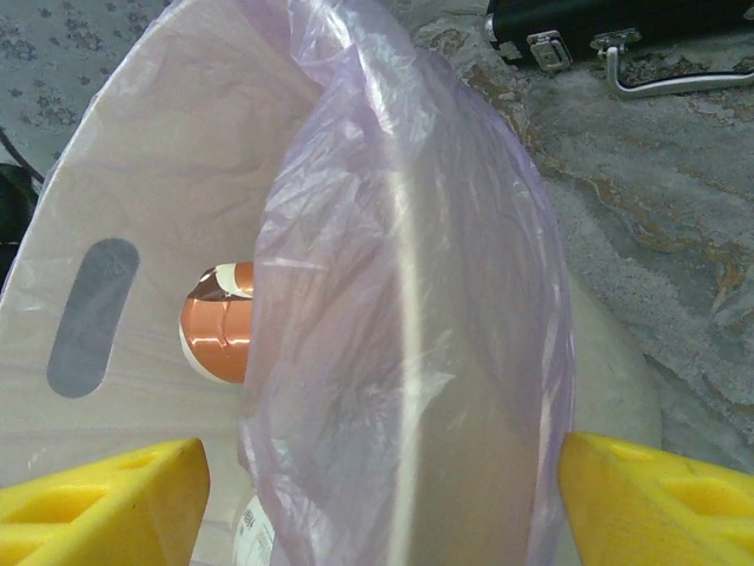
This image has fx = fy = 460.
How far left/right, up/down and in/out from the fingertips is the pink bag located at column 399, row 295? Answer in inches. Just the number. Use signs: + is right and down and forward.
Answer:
[0.1, -1.8, -0.6]
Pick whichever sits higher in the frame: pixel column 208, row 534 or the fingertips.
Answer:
the fingertips
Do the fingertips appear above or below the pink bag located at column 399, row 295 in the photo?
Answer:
below
